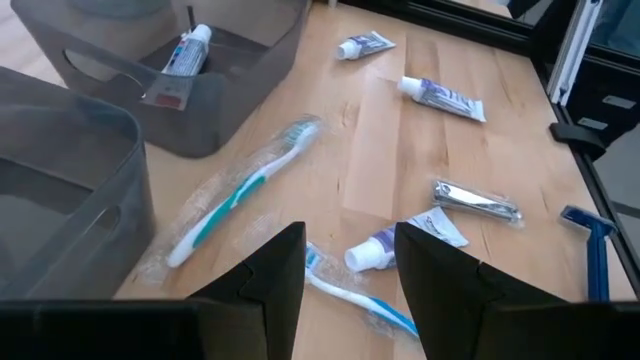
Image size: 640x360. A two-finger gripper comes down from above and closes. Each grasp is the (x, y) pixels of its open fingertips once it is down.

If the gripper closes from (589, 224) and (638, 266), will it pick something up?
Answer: No

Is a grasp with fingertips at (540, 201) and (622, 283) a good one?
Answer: Yes

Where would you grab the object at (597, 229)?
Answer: [[568, 244], [610, 269]]

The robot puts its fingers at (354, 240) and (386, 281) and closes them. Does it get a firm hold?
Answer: Yes

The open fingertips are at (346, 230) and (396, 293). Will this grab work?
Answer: Yes

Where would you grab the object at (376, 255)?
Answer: [[353, 233], [391, 286]]

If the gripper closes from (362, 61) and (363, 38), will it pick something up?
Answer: No

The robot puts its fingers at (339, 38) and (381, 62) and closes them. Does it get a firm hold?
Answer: Yes

